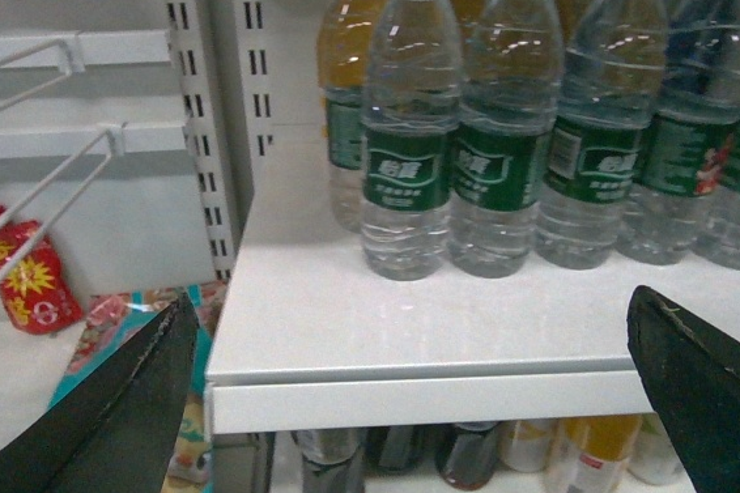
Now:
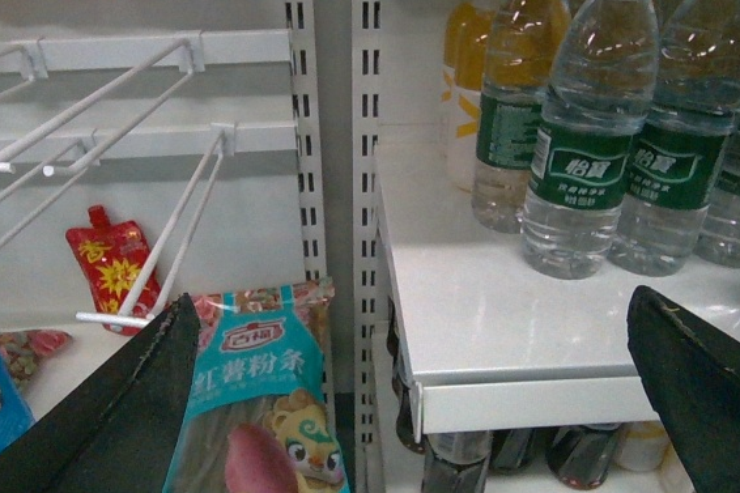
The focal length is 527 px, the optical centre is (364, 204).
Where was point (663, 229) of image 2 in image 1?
[489, 230]
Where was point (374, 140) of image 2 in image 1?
[269, 140]
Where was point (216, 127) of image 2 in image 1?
[101, 127]
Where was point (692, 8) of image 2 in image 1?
[495, 8]
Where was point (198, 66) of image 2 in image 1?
[77, 66]
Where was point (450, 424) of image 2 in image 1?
[247, 424]
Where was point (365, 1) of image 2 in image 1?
[246, 2]
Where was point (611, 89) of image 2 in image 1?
[411, 90]
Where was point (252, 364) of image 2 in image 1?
hidden
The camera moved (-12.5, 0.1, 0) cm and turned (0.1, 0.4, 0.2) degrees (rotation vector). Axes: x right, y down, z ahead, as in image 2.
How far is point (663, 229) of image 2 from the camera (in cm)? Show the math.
In image 1: (489, 230)
Lens distortion: small
With the camera's turn undone = (489, 230) rotated by (-0.1, -0.4, -0.2) degrees = (485, 230)
Disparity in x = 485 − 663 = -178 px
Pixels from centre = 485 − 364 = 121 px
Depth = (focal length × move right − pixels from centre × move ahead) ÷ disparity = (527 × (-12.5) − 121 × 0) ÷ (-178) = (-6587.5 − 0) ÷ (-178) = -6587.5 ÷ (-178) = 37.0 cm
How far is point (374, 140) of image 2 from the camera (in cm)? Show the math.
In image 1: (269, 140)
Lens distortion: small
With the camera's turn undone = (269, 140) rotated by (-0.1, -0.4, -0.2) degrees = (265, 141)
Disparity in x = 265 − 374 = -109 px
Pixels from centre = 265 − 364 = -99 px
Depth = (focal length × move right − pixels from centre × move ahead) ÷ disparity = (527 × (-12.5) − (-99) × 0) ÷ (-109) = (-6587.5 − 0) ÷ (-109) = -6587.5 ÷ (-109) = 60.4 cm
